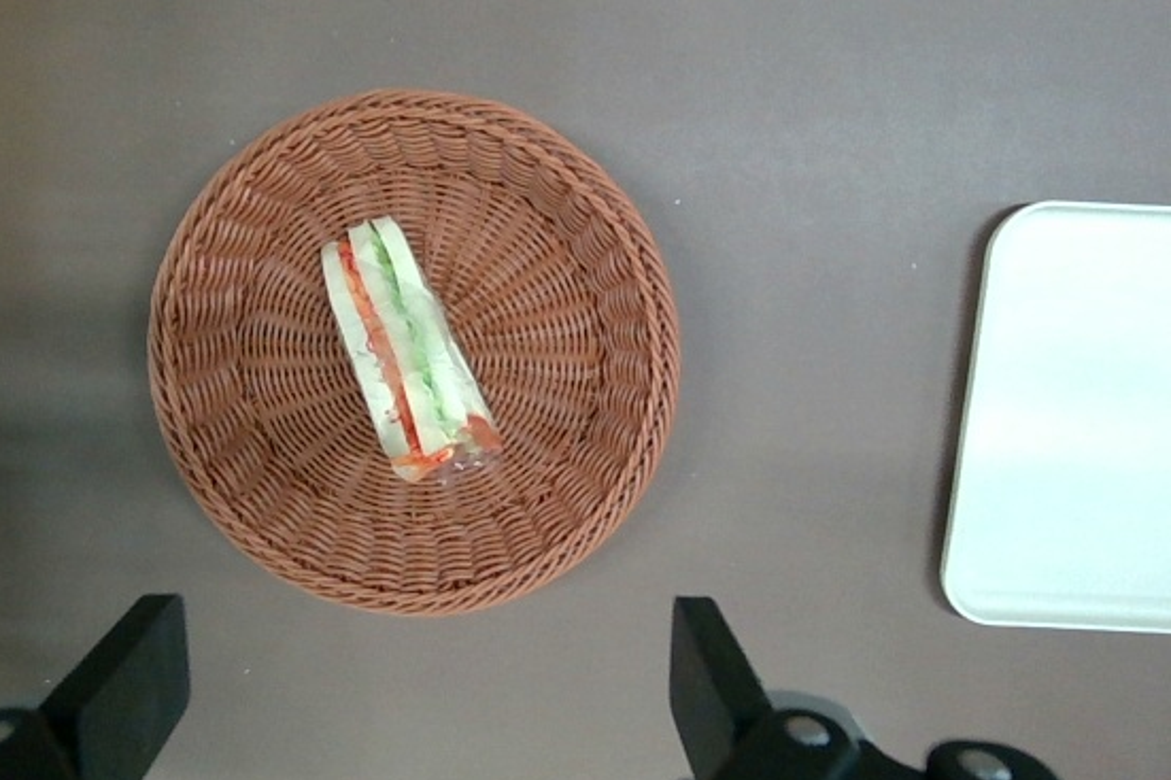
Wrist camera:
- greater camera distance (the basket, the sandwich): the basket
- the basket width across: 29.1 cm
- 3D dist the sandwich at (x=402, y=358) to the basket at (x=555, y=230): 13.0 cm
